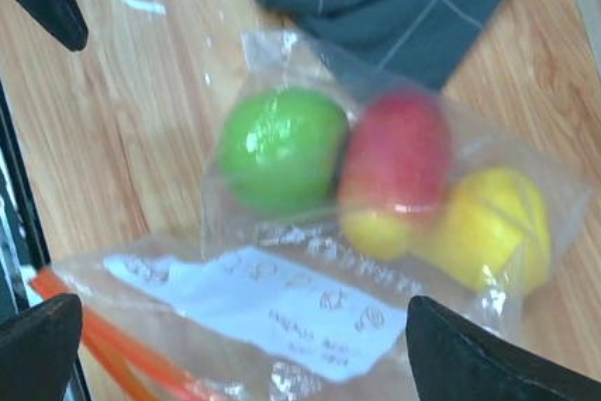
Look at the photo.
1. If a robot asked for the item further right, in the camera's view, chose wrongly, which did it take, the green fruit at (283, 137) or the yellow fruit at (491, 231)?
The green fruit.
2. If the goal is to get the yellow fruit at (491, 231) farther from the photo's vertical midline, should I tap its right or left side?
Left.
3. Viewing this photo on a small screen that starts at the top and scrolls down, which of the green fruit at (283, 137) or the yellow fruit at (491, 231) comes into view first?
The green fruit.
4. If a gradient fades the image to black at its top edge, which of the green fruit at (283, 137) or the yellow fruit at (491, 231) would be dimmed more?
The green fruit.
